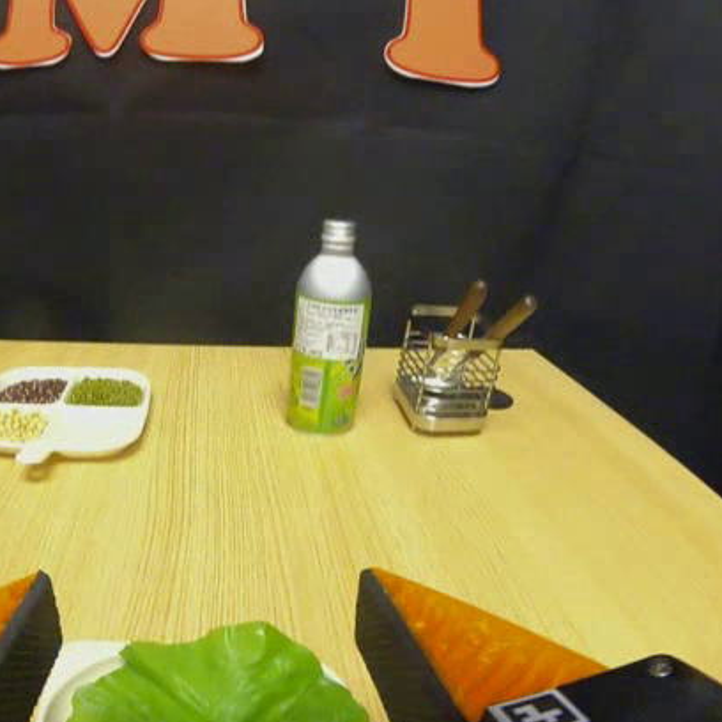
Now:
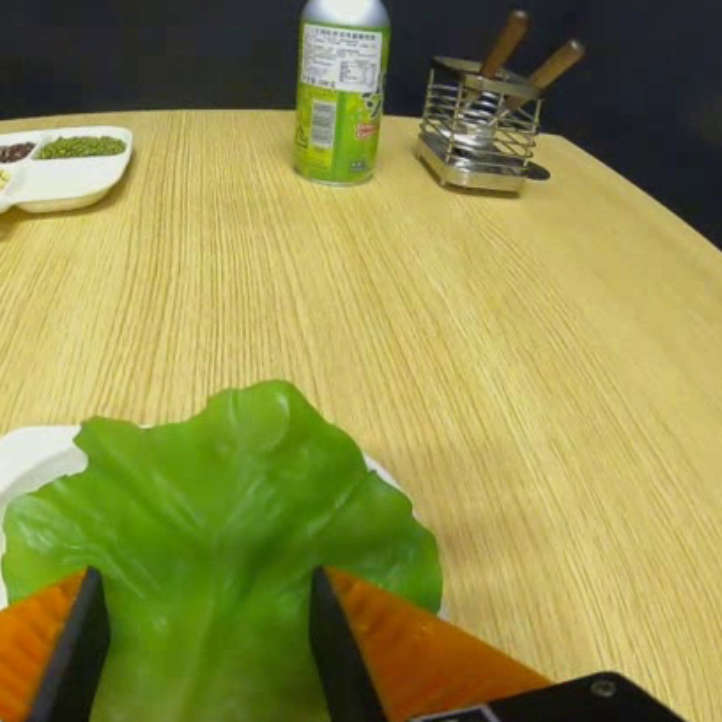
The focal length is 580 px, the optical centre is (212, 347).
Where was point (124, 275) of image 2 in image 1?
[145, 522]
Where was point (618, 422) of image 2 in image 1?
hidden
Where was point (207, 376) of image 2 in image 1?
[210, 607]
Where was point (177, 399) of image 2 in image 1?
[188, 623]
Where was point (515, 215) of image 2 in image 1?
[474, 451]
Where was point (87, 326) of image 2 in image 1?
[118, 565]
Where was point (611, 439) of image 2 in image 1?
hidden
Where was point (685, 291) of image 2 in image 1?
[618, 504]
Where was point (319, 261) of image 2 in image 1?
[302, 510]
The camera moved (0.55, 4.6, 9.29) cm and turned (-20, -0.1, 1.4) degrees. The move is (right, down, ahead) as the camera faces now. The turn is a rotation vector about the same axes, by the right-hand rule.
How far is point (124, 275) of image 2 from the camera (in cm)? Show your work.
Same point in image 1: (145, 522)
Lens distortion: too large to triangulate
Depth by eye ≈ 32.6 cm
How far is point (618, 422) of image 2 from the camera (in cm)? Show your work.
Same point in image 1: hidden, so can't triangulate
Depth by eye ≈ 20.7 cm
